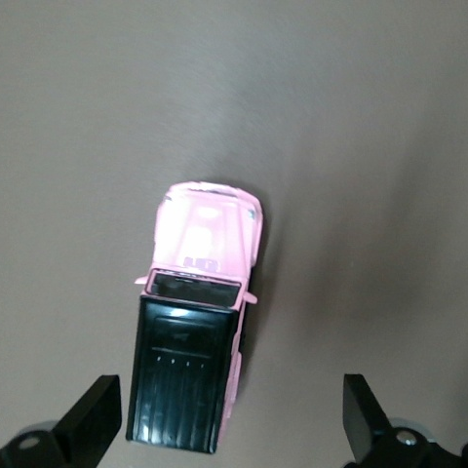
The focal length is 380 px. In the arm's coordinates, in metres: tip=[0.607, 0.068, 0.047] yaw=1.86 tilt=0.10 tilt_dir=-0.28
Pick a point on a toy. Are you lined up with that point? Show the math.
Toy: at (196, 296)
Spot straight below the gripper: (234, 375)
Offset right in the image: about -0.015 m
Offset up in the image: about 0.037 m
Image right, in the arm's axes = (cos(yaw), sin(yaw)) = (cos(1.86), sin(1.86)) = (-0.285, 0.958)
Image up, in the arm's axes = (-sin(yaw), cos(yaw)) = (-0.958, -0.285)
Move = offset right * image right + offset up * image up = -0.015 * (-0.285, 0.958) + 0.037 * (-0.958, -0.285) = (-0.031, -0.025) m
New position = tip + move = (0.607, 0.068) + (-0.031, -0.025) = (0.576, 0.043) m
Length of the move = sqrt((-0.031)^2 + (-0.025)^2) = 0.040 m
Lined up (within 0.02 m)? 0.040 >= 0.02, so no
